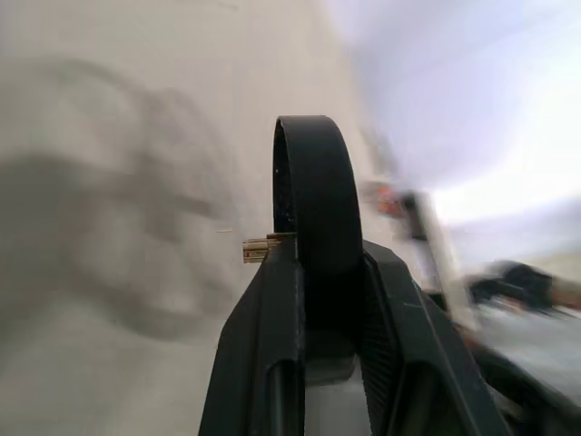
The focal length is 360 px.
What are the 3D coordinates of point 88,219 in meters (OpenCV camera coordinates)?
(-0.060, -0.001, 0.104)

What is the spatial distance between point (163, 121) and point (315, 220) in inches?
3.90

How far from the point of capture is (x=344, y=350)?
7.9 cm

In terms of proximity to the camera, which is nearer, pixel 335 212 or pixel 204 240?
pixel 335 212

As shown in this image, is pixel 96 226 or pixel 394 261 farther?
pixel 96 226

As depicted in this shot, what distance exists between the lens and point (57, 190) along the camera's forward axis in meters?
0.098

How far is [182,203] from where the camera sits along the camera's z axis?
14.3 centimetres

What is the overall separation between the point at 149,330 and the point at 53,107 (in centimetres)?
7.3

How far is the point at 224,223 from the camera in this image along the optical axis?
0.165 metres

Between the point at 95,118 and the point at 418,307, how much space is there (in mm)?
113

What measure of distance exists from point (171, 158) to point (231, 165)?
4.4 centimetres

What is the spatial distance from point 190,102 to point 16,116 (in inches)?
3.33

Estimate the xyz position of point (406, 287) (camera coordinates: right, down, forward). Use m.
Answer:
(0.023, 0.013, 0.069)

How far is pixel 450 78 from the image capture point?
2.930 ft

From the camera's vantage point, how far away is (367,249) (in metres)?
0.082

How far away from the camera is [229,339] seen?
0.215ft

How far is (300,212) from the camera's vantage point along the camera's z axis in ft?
0.260

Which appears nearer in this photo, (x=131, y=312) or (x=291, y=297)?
(x=291, y=297)

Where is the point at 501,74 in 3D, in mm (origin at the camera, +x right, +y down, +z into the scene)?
(540, -380, 895)

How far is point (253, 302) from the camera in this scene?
68mm

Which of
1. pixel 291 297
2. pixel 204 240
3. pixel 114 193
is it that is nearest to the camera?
pixel 291 297

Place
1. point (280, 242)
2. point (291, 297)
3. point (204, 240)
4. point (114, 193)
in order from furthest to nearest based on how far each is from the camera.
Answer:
1. point (204, 240)
2. point (114, 193)
3. point (280, 242)
4. point (291, 297)
